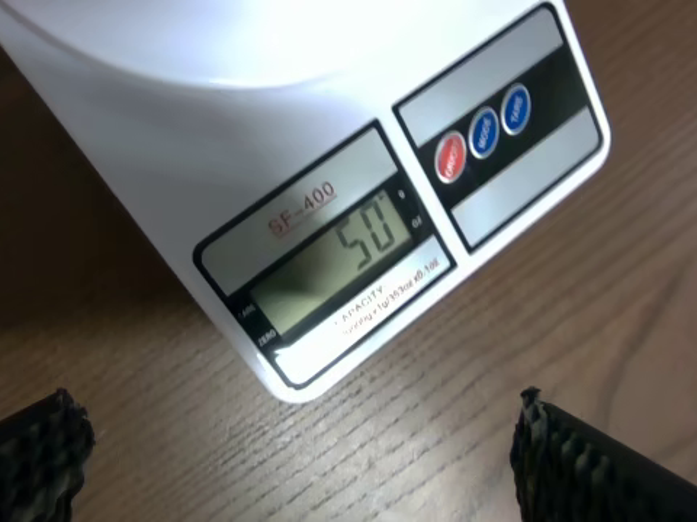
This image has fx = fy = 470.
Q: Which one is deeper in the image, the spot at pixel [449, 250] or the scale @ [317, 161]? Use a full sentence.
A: As for the scale @ [317, 161] and the spot at pixel [449, 250], the farther away is the spot at pixel [449, 250].
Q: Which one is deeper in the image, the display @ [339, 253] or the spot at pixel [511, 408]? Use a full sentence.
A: As for the spot at pixel [511, 408] and the display @ [339, 253], the farther away is the spot at pixel [511, 408].
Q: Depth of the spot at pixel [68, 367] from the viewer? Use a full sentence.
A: The distance from the camera to the spot at pixel [68, 367] is 13.6 centimetres.
